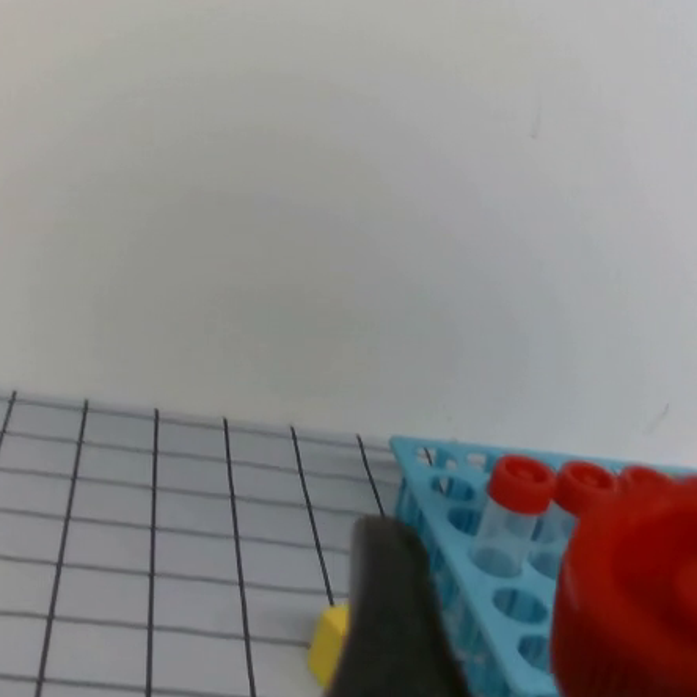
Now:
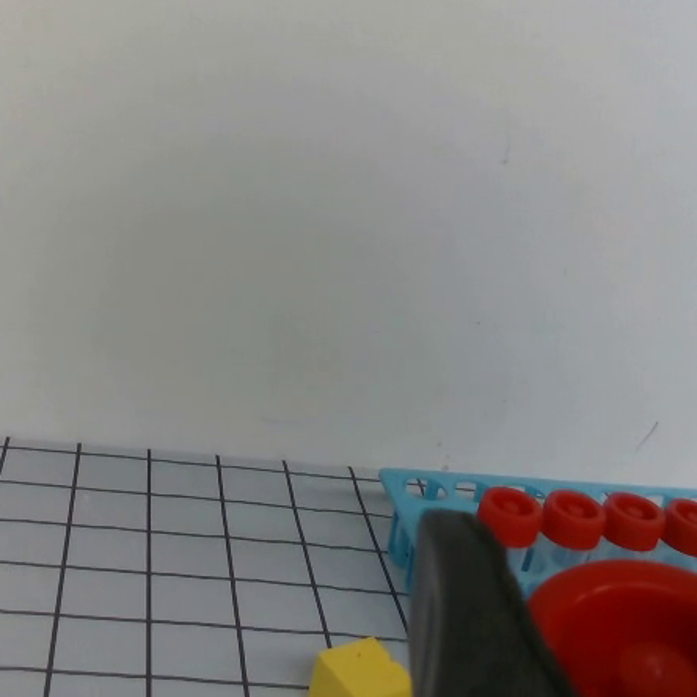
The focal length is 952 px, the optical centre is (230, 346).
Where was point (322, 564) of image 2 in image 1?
[327, 527]
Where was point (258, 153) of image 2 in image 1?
[279, 108]
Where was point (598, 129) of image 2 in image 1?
[627, 97]
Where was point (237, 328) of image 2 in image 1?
[250, 289]
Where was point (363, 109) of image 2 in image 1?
[388, 67]
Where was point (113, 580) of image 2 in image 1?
[117, 533]
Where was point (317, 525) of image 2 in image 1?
[324, 489]
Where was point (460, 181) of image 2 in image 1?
[484, 145]
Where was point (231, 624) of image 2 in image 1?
[234, 580]
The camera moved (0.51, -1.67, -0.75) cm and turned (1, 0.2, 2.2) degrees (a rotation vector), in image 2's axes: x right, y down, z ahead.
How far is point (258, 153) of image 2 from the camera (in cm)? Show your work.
Same point in image 1: (279, 108)
Lens distortion: small
Corrected for the turn = (279, 108) rotated by (-1, -0.2, -2.2) degrees = (267, 124)
Parallax in y = 124 − 153 = -29 px
Pixels from centre = 124 − 346 = -222 px
Depth = (focal length × move down − pixels from centre × move ahead) ÷ parallax = (952 × (-1.67) − (-222) × (-0.75)) ÷ (-29) = (-1589.84 − 166.5) ÷ (-29) = -1756.34 ÷ (-29) = 60.6 cm
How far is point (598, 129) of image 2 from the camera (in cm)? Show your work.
Same point in image 1: (627, 97)
Lens distortion: small
Corrected for the turn = (627, 97) rotated by (-1, -0.2, -2.2) degrees = (612, 100)
Parallax in y = 100 − 129 = -29 px
Pixels from centre = 100 − 346 = -246 px
Depth = (focal length × move down − pixels from centre × move ahead) ÷ parallax = (952 × (-1.67) − (-246) × (-0.75)) ÷ (-29) = (-1589.84 − 184.5) ÷ (-29) = -1774.34 ÷ (-29) = 61.2 cm
